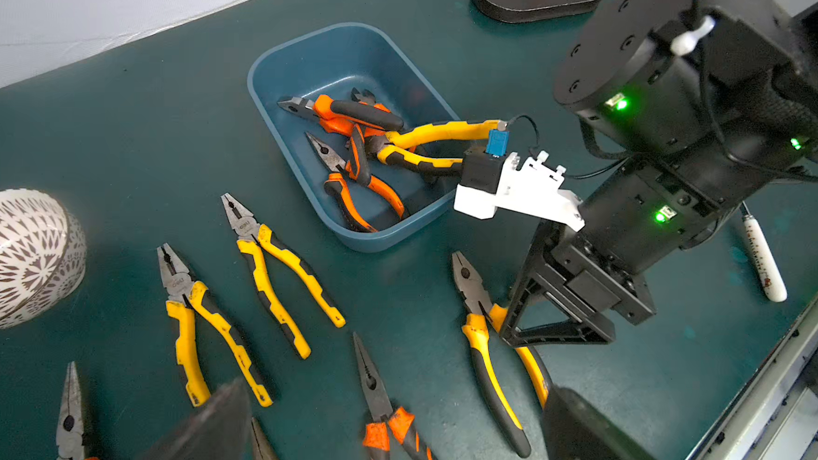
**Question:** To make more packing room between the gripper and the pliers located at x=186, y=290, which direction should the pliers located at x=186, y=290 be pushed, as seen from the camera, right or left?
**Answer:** left

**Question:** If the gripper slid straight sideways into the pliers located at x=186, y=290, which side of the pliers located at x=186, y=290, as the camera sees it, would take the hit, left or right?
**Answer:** right

